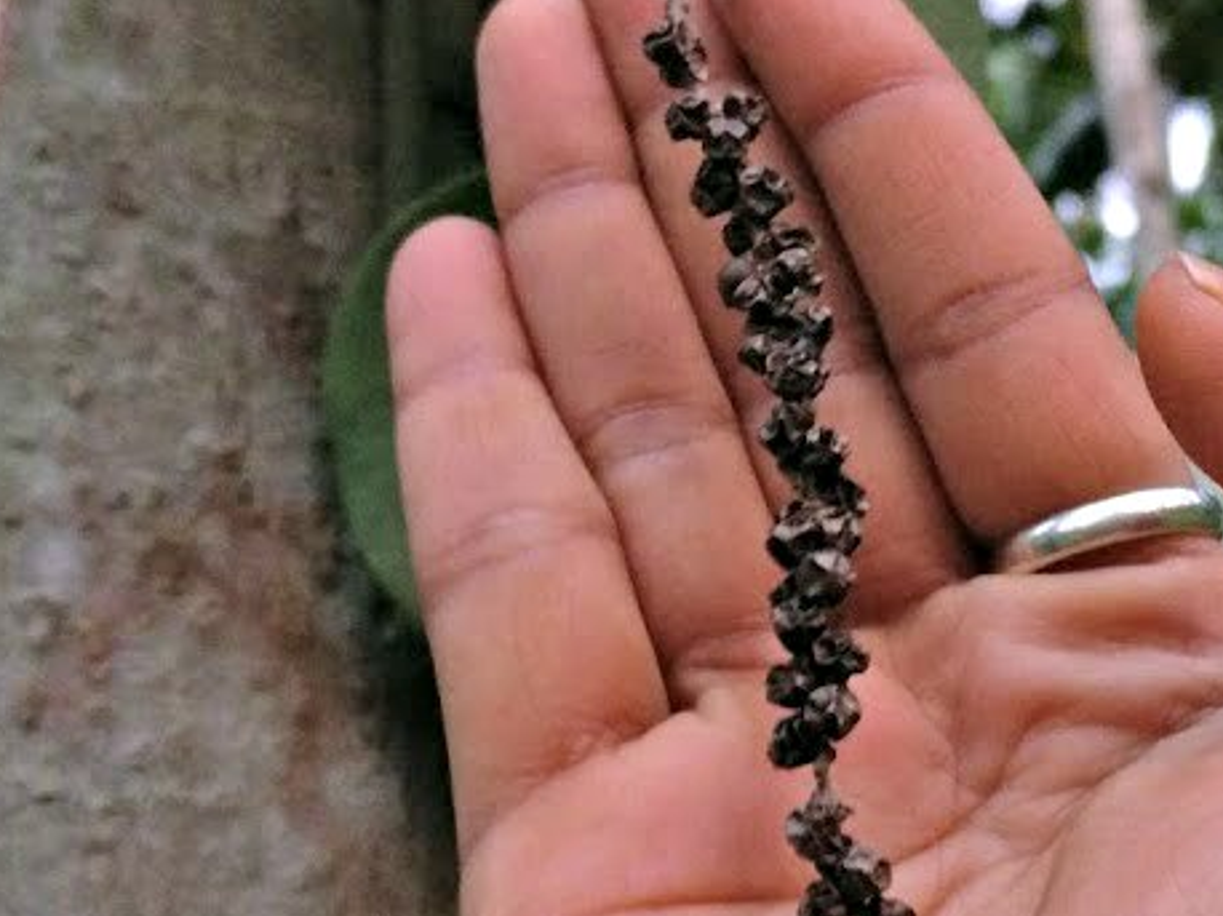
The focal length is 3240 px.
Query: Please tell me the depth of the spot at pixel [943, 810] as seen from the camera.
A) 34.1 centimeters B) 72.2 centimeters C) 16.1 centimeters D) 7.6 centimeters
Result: A
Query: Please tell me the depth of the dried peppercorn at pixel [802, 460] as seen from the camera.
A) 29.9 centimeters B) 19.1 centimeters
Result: A
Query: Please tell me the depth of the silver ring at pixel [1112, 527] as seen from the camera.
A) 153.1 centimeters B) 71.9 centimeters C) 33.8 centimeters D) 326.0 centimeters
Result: C
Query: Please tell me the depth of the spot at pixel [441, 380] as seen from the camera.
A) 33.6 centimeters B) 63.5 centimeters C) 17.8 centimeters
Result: A
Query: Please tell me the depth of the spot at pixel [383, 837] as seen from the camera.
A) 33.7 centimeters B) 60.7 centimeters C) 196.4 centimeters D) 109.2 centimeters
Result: A
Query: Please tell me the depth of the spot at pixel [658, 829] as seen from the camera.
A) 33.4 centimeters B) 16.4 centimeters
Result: A
